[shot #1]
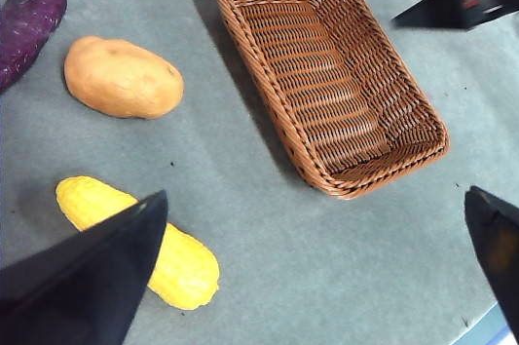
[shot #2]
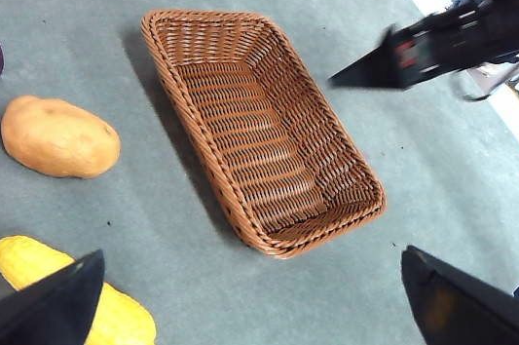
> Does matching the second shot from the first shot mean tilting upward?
Yes
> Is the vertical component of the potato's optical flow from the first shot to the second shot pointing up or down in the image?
Down
